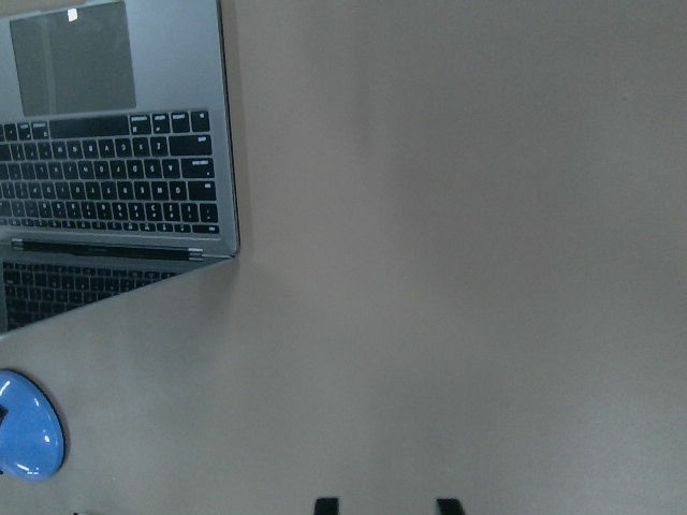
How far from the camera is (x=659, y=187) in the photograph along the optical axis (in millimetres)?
300

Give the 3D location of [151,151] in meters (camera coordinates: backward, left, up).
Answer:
(-0.419, 0.163, 0.088)

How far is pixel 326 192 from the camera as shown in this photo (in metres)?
0.379

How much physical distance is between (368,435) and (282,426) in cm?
8.2

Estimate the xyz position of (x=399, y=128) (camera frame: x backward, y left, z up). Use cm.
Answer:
(-34.8, -3.9, 9.0)

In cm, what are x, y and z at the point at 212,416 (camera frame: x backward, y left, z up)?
(-47.4, 12.7, -15.4)

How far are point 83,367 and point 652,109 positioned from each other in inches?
21.81

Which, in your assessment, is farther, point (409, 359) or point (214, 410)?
point (214, 410)

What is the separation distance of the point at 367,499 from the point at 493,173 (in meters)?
0.295

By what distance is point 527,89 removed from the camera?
314 mm

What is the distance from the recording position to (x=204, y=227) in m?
0.418

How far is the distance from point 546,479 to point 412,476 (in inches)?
4.09

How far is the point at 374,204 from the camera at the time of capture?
0.367 meters

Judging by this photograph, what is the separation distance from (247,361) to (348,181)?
0.189m

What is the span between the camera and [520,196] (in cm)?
33.0

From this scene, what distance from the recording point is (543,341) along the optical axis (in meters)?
0.346

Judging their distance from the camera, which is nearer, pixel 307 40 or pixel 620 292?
pixel 620 292

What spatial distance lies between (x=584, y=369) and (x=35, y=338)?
54.2cm

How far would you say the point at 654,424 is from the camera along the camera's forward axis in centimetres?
33.2

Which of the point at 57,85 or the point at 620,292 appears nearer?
the point at 620,292

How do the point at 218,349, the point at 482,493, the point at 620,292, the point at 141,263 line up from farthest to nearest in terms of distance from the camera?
the point at 218,349, the point at 141,263, the point at 482,493, the point at 620,292

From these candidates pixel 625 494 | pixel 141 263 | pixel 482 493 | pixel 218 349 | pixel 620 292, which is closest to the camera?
pixel 620 292

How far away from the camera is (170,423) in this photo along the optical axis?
1.630ft
